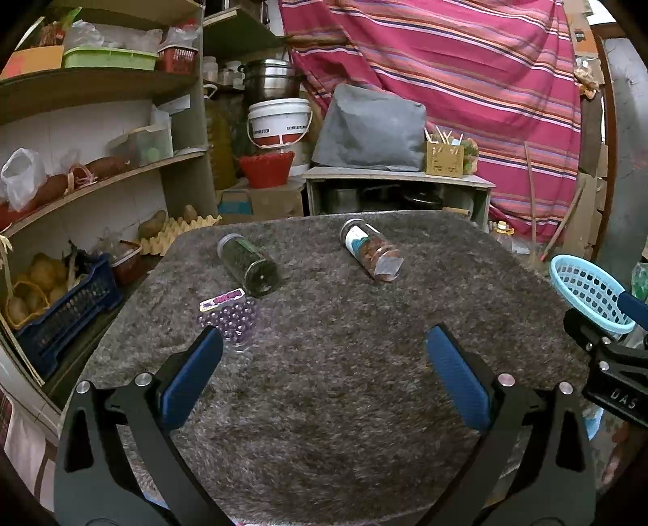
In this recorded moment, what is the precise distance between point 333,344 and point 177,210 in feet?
3.09

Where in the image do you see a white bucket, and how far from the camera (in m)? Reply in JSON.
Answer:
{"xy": [279, 121], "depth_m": 0.960}

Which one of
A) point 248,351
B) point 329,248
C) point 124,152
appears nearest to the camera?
point 248,351

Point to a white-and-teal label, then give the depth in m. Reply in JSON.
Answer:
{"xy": [356, 238], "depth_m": 0.394}

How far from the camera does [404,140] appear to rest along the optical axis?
0.86 metres

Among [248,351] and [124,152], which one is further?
[124,152]

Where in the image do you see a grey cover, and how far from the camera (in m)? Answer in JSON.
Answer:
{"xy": [370, 129], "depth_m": 0.878}

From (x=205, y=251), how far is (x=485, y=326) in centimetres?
50.0

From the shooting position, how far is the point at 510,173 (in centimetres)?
109.3

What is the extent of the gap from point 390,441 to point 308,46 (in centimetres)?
151.1

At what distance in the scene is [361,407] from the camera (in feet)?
0.61

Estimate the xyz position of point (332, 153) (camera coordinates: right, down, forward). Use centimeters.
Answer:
(3.9, -46.7, 104.7)

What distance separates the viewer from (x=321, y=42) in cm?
94.3

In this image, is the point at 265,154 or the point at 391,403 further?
the point at 265,154

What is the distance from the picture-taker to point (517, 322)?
0.24m

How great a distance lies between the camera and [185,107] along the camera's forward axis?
693 mm

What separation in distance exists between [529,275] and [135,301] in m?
0.67

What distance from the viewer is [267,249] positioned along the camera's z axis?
0.47 metres

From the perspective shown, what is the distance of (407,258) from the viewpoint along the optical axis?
409 millimetres

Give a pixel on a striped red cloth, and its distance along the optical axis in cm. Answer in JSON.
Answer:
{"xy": [465, 81], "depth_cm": 89.8}

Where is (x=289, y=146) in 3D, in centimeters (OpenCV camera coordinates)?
(-15.1, -49.4, 102.4)
